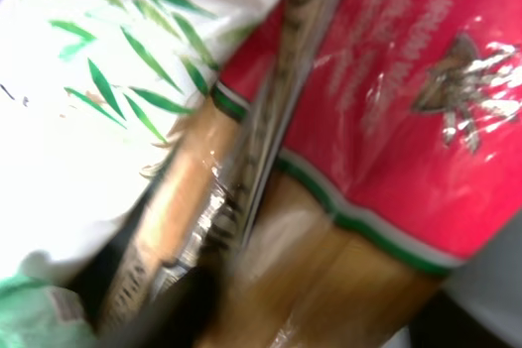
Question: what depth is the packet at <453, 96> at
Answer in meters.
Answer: Approximately 0.06m.

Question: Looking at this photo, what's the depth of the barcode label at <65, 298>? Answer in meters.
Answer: Approximately 0.11m.

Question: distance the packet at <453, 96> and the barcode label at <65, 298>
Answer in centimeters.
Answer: Approximately 14cm.

